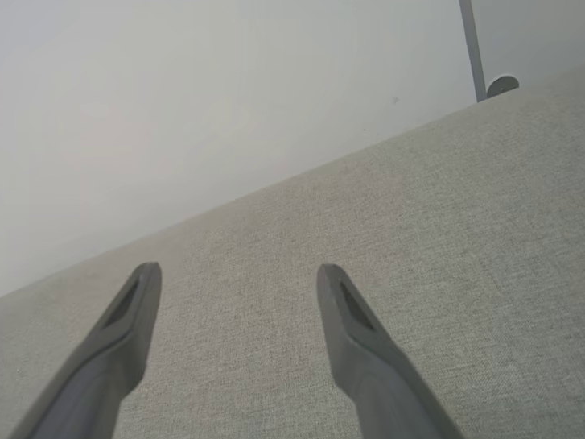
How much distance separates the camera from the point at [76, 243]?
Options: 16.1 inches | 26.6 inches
26.6 inches

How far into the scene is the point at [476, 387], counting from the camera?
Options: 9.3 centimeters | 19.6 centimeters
19.6 centimeters

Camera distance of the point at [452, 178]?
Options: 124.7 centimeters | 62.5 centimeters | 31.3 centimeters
31.3 centimeters

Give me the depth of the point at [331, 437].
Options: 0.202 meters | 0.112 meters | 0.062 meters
0.202 meters

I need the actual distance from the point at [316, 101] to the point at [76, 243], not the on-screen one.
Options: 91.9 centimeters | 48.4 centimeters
48.4 centimeters

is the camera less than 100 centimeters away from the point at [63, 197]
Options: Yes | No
Yes

